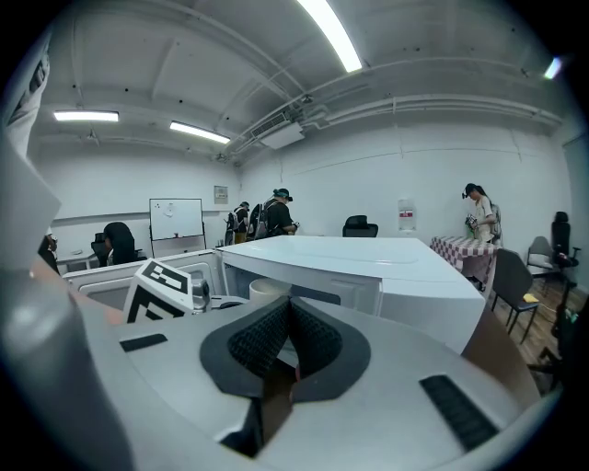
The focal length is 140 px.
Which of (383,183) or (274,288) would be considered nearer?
(274,288)

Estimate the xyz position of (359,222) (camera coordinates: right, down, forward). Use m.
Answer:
(0.820, -0.122, 1.613)

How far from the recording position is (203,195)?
3.40 meters

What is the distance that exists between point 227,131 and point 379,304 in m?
3.76

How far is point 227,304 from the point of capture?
0.19 m

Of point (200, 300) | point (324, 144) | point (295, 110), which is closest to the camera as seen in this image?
point (200, 300)

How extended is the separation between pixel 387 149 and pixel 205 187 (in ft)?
14.13

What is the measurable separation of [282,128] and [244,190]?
2380mm

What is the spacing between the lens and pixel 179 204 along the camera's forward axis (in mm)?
2603

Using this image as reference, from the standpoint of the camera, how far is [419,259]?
15.3 cm

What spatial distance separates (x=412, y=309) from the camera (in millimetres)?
83

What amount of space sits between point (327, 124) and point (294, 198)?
163.0 cm

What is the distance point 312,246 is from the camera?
1.011 feet

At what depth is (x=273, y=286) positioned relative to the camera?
0.25 metres

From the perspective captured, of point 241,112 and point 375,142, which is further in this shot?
point 241,112

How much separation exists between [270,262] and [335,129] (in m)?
3.11

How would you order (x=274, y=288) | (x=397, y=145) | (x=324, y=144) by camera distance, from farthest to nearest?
(x=324, y=144)
(x=397, y=145)
(x=274, y=288)

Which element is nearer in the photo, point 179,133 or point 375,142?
point 375,142

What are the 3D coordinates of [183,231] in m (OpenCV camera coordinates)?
(-2.477, -0.016, 2.694)

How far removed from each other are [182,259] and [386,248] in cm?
40.8

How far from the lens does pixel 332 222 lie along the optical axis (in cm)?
262.0

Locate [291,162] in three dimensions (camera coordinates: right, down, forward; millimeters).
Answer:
(-33, -1626, 3043)

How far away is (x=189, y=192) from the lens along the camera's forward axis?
121.28 inches
